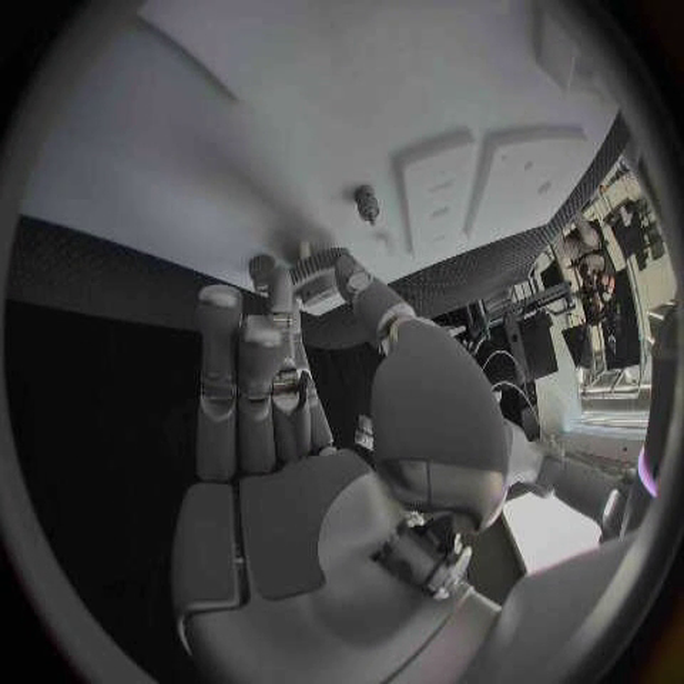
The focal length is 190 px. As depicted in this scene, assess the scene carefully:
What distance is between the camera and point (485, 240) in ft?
0.62

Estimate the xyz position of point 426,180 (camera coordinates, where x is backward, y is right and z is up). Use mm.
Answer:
(-99, 58, 83)

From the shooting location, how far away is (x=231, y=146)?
0.06 meters

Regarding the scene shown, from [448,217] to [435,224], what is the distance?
13mm

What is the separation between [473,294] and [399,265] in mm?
365

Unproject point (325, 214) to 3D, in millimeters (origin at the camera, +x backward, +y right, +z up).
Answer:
(-124, -8, 71)

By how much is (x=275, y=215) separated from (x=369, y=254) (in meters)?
0.10

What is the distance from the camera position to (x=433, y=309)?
0.50 metres

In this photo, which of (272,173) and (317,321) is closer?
(272,173)

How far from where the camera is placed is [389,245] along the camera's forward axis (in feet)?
0.58

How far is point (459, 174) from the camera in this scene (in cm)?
9.5

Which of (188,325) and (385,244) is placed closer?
(385,244)

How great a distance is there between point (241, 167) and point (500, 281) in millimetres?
561

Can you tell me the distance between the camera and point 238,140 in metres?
0.06

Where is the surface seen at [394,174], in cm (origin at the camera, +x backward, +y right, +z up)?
(-10.1, 3.6, 8.4)

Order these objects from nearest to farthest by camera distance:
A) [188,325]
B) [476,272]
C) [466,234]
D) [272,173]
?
1. [272,173]
2. [466,234]
3. [188,325]
4. [476,272]

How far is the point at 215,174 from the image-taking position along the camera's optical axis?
0.07 meters

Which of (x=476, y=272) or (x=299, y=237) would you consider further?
(x=476, y=272)

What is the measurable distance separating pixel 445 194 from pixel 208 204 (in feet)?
0.52

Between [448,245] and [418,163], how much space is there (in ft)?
0.44

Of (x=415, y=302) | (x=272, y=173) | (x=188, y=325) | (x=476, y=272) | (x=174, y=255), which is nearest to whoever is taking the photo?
(x=272, y=173)

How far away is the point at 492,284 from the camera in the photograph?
1.277ft

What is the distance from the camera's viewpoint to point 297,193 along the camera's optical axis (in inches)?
4.03
